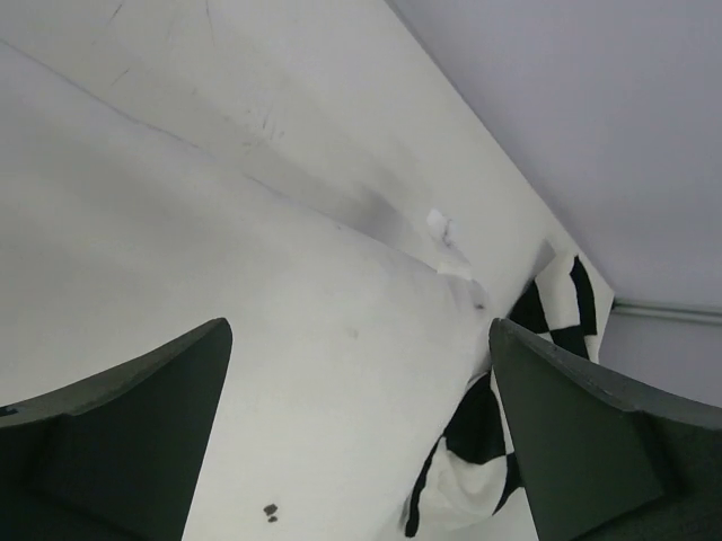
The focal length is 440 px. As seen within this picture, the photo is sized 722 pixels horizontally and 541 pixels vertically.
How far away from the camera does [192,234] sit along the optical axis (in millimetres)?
400

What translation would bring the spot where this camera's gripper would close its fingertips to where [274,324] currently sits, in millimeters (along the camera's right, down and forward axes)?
(-89, 30, 299)

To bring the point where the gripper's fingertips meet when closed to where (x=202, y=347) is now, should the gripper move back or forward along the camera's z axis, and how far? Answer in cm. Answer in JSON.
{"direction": "back", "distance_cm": 2.5}

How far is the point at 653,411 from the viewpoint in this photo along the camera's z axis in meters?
0.072

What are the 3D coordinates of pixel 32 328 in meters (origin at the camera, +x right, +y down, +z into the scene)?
(-0.250, 0.038, 0.330)

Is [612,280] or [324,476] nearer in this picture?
[324,476]

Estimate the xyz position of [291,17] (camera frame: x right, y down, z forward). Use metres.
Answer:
(-0.075, -0.270, 0.454)

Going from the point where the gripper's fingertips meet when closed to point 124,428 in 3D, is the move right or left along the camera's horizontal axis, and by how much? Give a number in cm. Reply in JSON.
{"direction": "left", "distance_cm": 4.5}

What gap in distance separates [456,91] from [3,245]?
547 mm

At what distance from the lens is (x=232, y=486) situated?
0.437 m

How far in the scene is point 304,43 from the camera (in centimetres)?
46.5

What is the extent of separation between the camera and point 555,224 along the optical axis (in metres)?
0.799

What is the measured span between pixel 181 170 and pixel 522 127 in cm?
49.7

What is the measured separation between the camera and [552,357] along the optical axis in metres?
0.106

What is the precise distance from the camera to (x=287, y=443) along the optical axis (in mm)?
468

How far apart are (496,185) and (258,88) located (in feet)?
1.308

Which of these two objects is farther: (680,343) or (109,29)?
(680,343)

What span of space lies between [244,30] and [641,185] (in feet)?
1.953

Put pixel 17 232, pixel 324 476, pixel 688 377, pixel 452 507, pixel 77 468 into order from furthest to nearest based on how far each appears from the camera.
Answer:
pixel 688 377 → pixel 452 507 → pixel 324 476 → pixel 17 232 → pixel 77 468

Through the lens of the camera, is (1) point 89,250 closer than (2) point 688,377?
Yes

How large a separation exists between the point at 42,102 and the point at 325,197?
0.258 meters

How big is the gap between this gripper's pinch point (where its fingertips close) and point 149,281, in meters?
0.294

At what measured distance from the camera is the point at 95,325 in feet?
1.165

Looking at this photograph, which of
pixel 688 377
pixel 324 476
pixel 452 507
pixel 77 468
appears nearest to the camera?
pixel 77 468

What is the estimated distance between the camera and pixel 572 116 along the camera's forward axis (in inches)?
23.69

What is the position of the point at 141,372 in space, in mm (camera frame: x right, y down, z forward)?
(-49, 21, 97)

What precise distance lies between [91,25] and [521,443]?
0.422 meters
